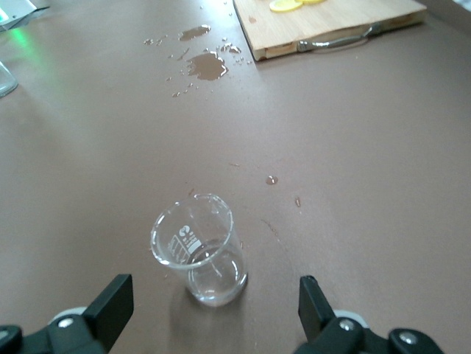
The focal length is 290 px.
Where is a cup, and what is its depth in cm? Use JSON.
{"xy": [202, 251], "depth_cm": 21.1}
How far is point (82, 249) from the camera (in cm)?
24.1
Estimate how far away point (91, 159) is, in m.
0.33
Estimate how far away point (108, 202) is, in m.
0.27
